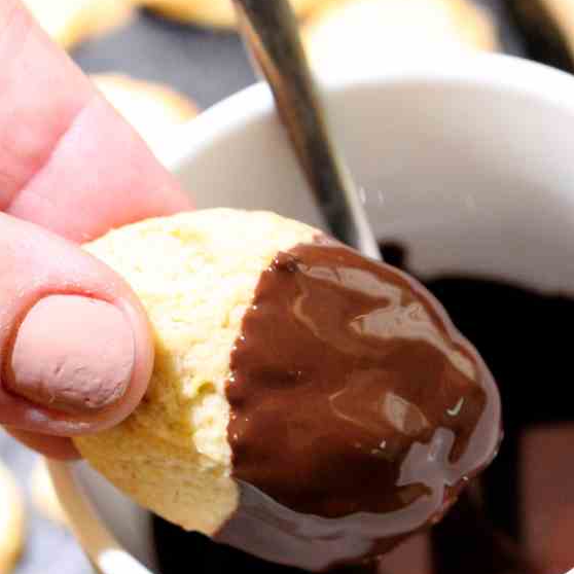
1. open gripper how much for the cookie near (291, 391) in centimetres? A rough figure will do. Tell me briefly.
Approximately 4 cm.
2. Which one is closer up, the cookie near (291, 391) or the blurred cookie in background near (396, 25)? Tell me briefly.
The cookie is the nearer one.
